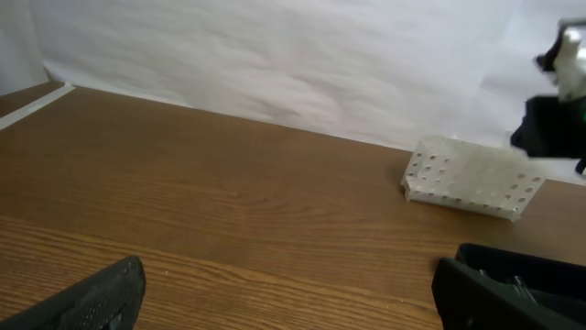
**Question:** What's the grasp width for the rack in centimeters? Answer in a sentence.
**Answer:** For the rack, the width is 10.5 centimeters.

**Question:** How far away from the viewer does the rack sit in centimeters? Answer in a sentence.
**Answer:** The range from the camera to the rack is 45.1 centimeters.

